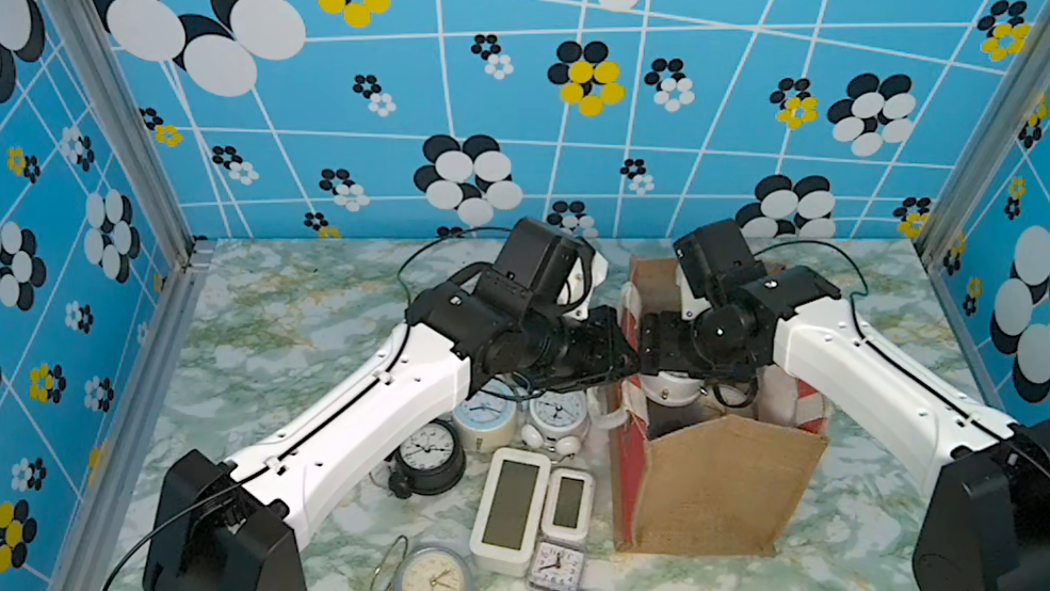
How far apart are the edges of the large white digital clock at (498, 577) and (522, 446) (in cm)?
15.1
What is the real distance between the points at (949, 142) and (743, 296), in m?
0.67
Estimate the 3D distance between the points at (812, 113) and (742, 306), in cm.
55.3
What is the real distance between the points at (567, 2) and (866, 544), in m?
0.74
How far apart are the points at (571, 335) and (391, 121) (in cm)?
53.3
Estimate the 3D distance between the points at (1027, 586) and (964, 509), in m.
0.07
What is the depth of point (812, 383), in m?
0.62
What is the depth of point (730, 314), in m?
0.67
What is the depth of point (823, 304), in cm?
63.7
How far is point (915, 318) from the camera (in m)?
1.15
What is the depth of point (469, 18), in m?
0.99
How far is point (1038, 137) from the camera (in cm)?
102.4
